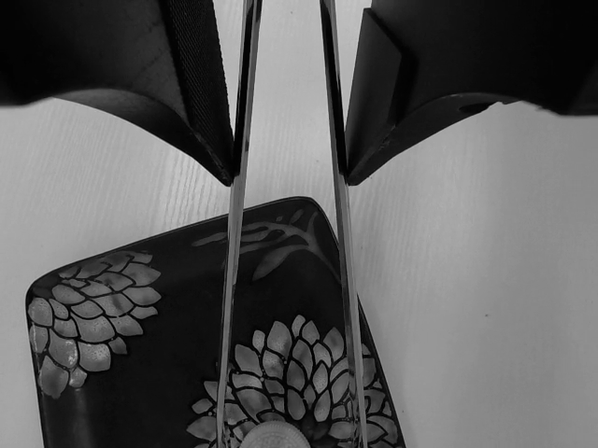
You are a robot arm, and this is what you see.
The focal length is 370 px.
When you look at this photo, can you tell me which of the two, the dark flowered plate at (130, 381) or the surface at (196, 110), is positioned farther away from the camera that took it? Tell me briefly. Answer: The dark flowered plate at (130, 381), I'd say.
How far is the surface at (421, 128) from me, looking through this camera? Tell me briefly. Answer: Close to 8.9 cm.
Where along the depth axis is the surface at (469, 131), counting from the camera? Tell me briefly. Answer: The surface at (469, 131) sits about 24.7 cm away.
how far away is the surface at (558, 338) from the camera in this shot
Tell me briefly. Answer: Approximately 21.9 cm.
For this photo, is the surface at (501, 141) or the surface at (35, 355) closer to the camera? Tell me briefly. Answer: It's the surface at (35, 355).
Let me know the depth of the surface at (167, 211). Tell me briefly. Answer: The depth is 25.1 cm.
